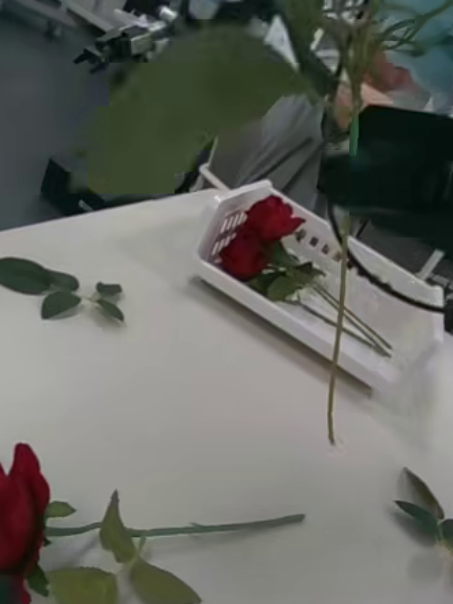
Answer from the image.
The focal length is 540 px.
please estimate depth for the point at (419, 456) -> Approximately 65.0 cm
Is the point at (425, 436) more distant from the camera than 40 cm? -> Yes
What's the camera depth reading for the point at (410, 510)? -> Approximately 53.7 cm
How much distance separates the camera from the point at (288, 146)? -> Approximately 118.8 cm
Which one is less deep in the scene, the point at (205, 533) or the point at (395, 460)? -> The point at (205, 533)
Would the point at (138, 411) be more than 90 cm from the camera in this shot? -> No
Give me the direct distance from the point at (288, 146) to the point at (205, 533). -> Approximately 94.6 cm
